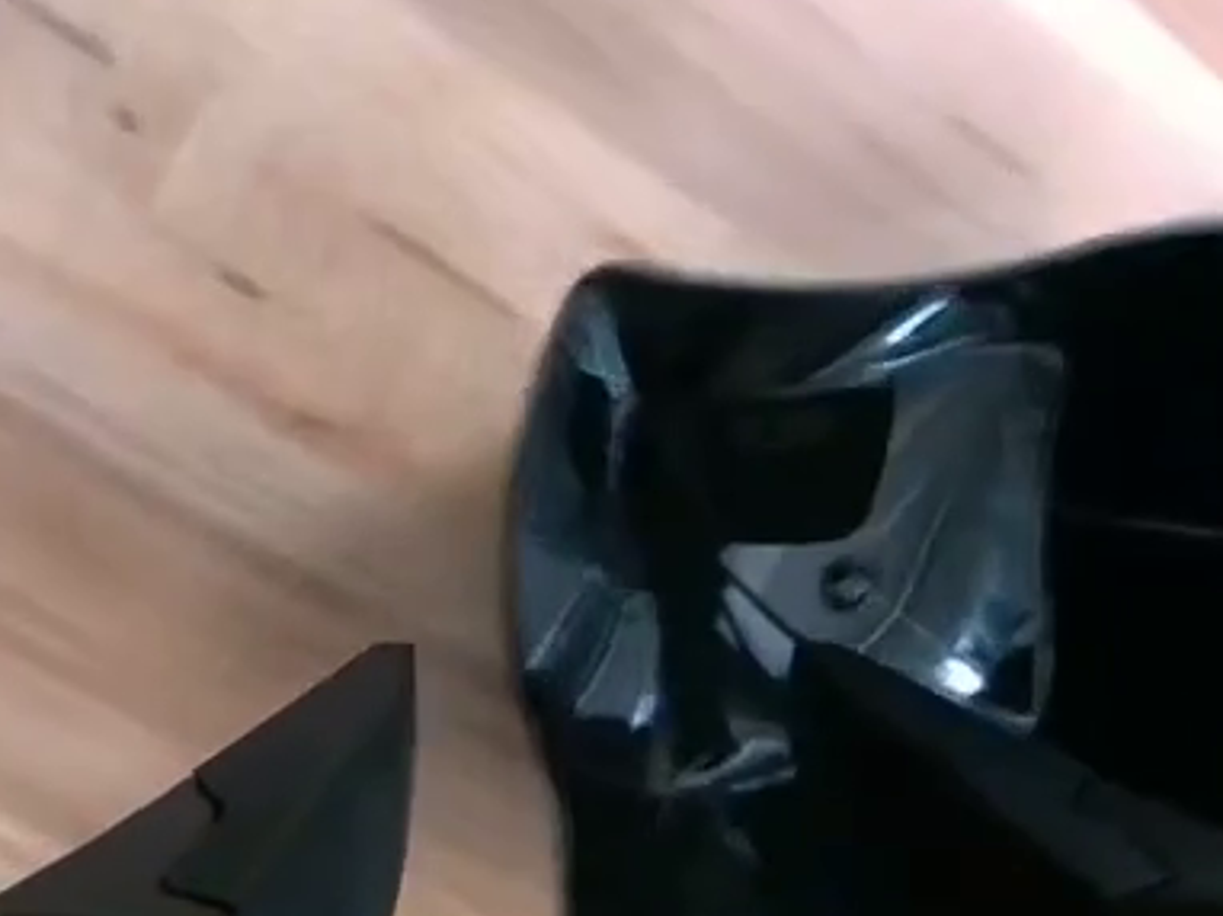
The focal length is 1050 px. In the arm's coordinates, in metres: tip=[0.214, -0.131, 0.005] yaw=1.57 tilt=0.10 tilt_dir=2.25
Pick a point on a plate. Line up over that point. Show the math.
Plate: pixel (1013, 536)
Spot straight below the gripper: (599, 627)
Error right in the picture: about 0.048 m
Error up in the picture: about 0.011 m
Picture right, in the arm's axes = (cos(yaw), sin(yaw)) = (cos(1.57), sin(1.57)) = (0.001, 1.000)
Picture up, in the arm's axes = (-sin(yaw), cos(yaw)) = (-1.000, 0.001)
Move = error right * picture right + error up * picture up = 0.048 * (0.001, 1.000) + 0.011 * (-1.000, 0.001) = (-0.011, 0.048) m
New position = tip + move = (0.214, -0.131) + (-0.011, 0.048) = (0.203, -0.083) m
Distance to move = sqrt((-0.011)^2 + 0.048^2) = 0.049 m
Lined up before the move (within 0.02 m)? 0.049 >= 0.02, so no
